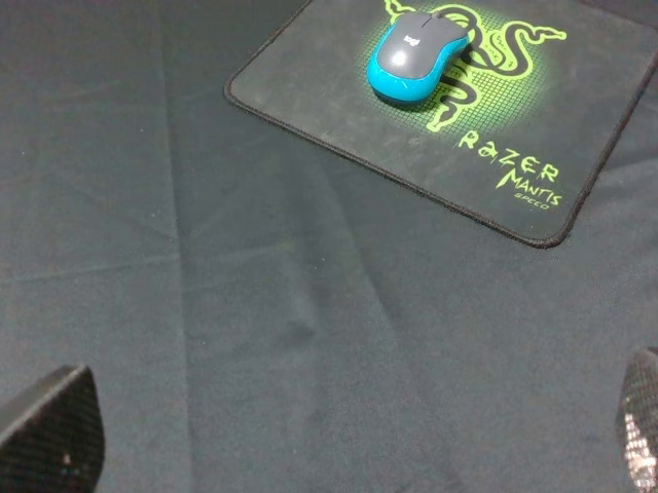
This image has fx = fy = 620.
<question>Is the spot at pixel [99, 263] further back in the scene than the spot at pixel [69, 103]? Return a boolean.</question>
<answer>false</answer>
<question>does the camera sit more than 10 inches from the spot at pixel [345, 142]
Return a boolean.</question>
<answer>true</answer>
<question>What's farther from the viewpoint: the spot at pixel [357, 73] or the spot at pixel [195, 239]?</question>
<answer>the spot at pixel [357, 73]</answer>
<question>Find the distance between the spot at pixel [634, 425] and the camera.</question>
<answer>around 4 inches</answer>
